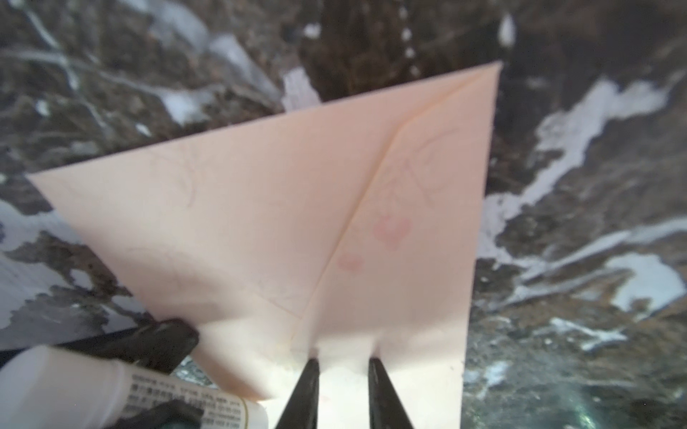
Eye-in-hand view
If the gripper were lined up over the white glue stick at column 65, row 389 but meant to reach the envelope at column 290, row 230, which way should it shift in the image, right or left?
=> right
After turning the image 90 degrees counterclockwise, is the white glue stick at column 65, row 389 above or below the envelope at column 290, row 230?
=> below
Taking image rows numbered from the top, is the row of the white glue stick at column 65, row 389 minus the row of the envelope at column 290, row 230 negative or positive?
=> positive
